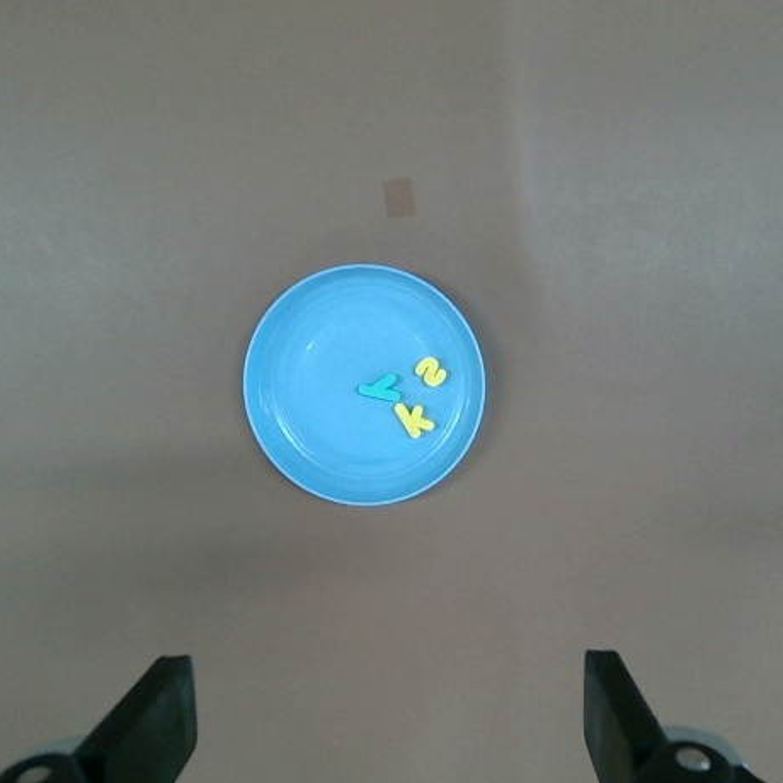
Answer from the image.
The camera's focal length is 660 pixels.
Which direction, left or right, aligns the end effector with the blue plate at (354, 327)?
From what I can see, left.
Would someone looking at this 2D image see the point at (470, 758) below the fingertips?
Yes.
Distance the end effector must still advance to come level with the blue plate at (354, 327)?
399 millimeters more.
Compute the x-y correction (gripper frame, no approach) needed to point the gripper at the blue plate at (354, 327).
Move the gripper 57 millimeters to the left and 102 millimeters up.
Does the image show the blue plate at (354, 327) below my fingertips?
No.
